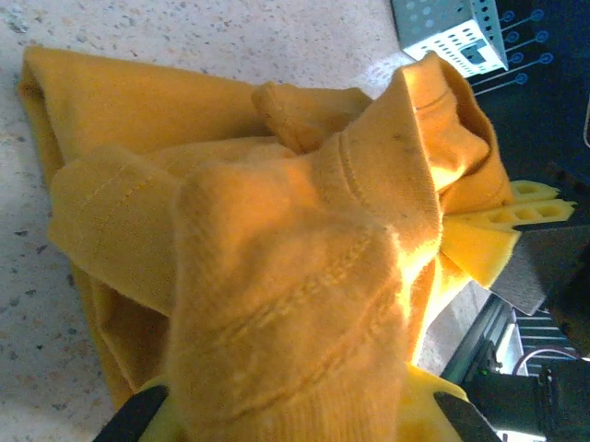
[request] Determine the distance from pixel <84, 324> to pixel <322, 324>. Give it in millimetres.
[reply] 106
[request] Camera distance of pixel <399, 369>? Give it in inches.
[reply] 2.5
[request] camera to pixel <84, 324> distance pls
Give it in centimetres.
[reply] 12.7
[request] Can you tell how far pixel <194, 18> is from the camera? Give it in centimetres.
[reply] 18.8
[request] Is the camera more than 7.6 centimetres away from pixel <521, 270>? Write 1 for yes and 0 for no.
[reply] 1
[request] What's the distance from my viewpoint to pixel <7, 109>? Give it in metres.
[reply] 0.119
